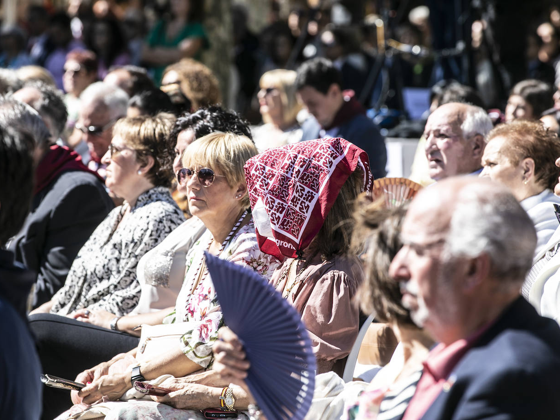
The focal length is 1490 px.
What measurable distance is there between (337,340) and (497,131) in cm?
259

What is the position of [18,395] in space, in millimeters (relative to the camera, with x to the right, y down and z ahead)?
(-626, 443, 3557)

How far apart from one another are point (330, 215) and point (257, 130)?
8649mm

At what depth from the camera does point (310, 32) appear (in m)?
20.1

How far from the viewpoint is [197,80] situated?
12414mm

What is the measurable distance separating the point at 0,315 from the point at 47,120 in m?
7.43

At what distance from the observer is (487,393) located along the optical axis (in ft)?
10.3

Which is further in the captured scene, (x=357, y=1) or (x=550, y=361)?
(x=357, y=1)

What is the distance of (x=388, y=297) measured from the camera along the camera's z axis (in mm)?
3977

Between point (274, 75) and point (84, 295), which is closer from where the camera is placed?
point (84, 295)

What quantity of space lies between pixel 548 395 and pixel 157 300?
14.8 feet

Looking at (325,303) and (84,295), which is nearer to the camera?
(325,303)

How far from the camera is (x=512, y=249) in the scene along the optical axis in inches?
132

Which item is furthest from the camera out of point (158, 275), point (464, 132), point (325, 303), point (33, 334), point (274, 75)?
point (274, 75)

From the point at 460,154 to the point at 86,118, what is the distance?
3377mm

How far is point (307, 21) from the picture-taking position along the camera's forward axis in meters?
18.9

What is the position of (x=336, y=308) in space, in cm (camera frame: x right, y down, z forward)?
(21, 37, 560)

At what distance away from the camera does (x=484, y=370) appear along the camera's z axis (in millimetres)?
3189

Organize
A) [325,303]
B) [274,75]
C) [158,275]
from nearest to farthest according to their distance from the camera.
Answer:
[325,303] → [158,275] → [274,75]

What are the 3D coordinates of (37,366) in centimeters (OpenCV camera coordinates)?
(-62, 40, 380)

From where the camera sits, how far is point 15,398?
139 inches

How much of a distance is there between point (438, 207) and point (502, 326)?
12.4 inches

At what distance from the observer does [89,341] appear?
24.0 feet
